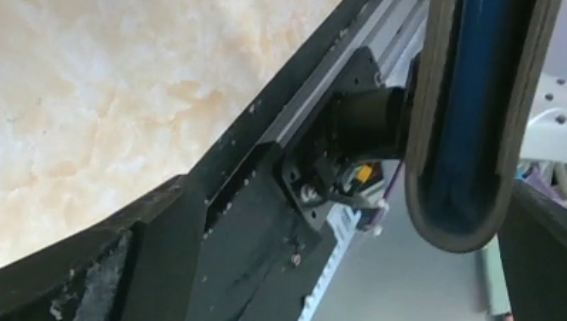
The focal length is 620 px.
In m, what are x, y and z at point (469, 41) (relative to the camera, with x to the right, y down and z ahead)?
(0.029, -0.018, 0.092)

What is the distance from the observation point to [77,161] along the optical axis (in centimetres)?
34.1

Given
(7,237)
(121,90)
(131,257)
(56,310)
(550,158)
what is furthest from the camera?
(550,158)

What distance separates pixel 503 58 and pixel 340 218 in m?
0.458

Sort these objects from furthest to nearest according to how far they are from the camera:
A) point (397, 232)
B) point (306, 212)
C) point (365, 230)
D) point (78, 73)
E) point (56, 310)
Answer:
point (397, 232) → point (365, 230) → point (306, 212) → point (78, 73) → point (56, 310)

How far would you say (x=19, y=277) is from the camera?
3.51 inches

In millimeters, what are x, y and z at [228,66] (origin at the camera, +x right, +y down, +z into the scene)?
(-39, -68, 444)

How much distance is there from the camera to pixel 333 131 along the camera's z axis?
20.56 inches

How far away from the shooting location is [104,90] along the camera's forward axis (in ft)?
1.172

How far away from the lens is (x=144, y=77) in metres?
0.381

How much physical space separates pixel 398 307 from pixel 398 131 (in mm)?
219

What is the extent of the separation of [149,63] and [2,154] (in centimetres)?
11.0

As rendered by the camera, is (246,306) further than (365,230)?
No

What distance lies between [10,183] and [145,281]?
0.224 metres

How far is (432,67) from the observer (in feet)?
0.318

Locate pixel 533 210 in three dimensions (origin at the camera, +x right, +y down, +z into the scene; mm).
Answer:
(49, 10, 117)

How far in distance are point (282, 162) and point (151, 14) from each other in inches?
5.93

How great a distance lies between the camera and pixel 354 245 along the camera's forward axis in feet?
1.851

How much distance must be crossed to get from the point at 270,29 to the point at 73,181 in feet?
0.707

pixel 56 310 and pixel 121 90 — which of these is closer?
pixel 56 310

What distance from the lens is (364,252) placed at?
0.574 m

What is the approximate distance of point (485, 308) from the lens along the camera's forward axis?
81.9 cm
